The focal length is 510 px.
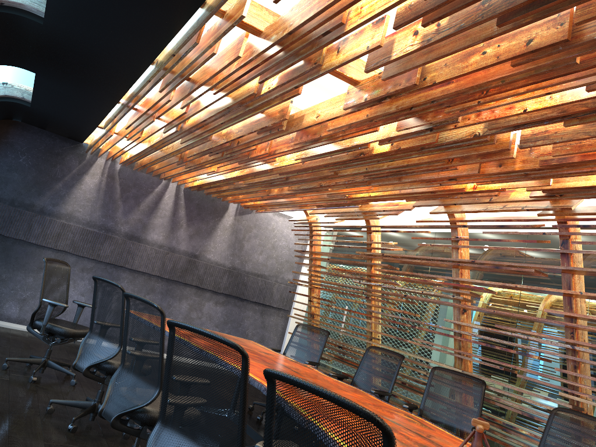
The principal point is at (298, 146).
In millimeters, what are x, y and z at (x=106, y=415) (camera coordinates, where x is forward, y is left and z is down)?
(3384, 1272, 1783)

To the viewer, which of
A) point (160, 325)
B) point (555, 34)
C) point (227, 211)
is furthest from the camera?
point (227, 211)

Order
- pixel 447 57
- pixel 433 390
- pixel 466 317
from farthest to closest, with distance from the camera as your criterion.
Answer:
1. pixel 466 317
2. pixel 433 390
3. pixel 447 57

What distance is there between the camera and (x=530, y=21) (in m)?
2.33

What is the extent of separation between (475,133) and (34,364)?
208 inches

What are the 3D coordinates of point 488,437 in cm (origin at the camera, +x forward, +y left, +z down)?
(506, -189, 288)

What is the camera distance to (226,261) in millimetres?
9658

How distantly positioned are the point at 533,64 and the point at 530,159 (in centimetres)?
164

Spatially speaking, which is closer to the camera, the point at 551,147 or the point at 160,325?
the point at 160,325

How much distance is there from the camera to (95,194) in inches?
342

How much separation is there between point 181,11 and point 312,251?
18.8 ft

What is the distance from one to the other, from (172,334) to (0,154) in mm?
6870

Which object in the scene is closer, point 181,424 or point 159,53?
point 181,424

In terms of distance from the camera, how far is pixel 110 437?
14.2 feet

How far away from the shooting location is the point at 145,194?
9106 mm

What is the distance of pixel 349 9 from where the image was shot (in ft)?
9.44

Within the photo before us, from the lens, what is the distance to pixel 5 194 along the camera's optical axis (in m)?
8.05

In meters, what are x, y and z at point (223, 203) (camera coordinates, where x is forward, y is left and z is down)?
(9.79, 1.42, 1.08)

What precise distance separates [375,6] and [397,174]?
2.83 metres

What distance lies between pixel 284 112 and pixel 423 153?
1256mm

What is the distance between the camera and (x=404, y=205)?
644cm

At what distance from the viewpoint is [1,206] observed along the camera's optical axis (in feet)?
26.2

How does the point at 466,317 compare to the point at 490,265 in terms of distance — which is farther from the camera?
the point at 466,317
